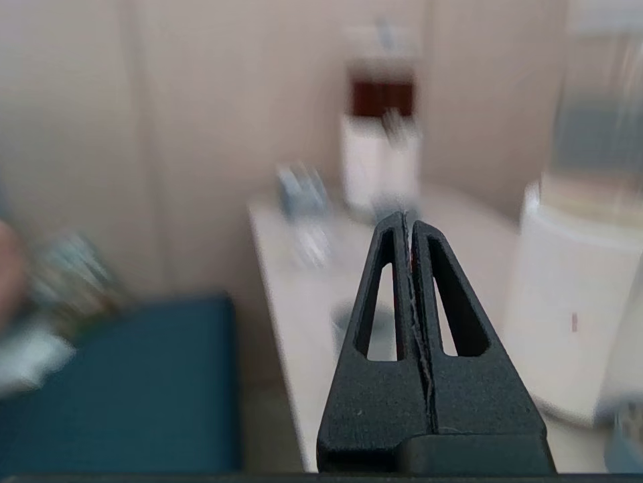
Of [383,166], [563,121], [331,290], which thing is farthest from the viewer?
[383,166]

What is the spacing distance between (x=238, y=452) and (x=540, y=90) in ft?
4.77

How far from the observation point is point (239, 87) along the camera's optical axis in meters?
1.24

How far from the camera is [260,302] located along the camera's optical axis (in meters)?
1.50

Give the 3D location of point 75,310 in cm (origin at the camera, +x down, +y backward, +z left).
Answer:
(17.7, -116.8, 61.9)

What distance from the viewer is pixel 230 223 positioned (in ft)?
4.51

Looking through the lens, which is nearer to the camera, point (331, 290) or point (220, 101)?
point (331, 290)

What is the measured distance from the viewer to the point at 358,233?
1.07 meters

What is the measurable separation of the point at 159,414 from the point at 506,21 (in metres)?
1.46

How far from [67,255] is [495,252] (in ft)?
3.50

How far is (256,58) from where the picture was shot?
1.22 meters

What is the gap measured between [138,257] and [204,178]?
0.30 metres

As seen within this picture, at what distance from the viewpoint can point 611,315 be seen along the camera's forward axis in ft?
1.34

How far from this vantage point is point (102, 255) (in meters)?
1.30

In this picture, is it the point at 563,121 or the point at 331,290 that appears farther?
the point at 331,290

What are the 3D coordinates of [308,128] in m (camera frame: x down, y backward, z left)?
(-0.338, -1.328, 0.036)

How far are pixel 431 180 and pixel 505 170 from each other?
31.9 centimetres

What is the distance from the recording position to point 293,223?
111.9cm

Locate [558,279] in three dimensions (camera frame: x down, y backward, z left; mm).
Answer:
(40, -439, -252)

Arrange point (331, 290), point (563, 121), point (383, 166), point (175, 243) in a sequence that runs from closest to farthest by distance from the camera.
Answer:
point (563, 121), point (331, 290), point (383, 166), point (175, 243)

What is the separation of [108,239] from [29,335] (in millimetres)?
305

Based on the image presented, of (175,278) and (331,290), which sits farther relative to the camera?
(175,278)

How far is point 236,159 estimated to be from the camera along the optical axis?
1.31 m
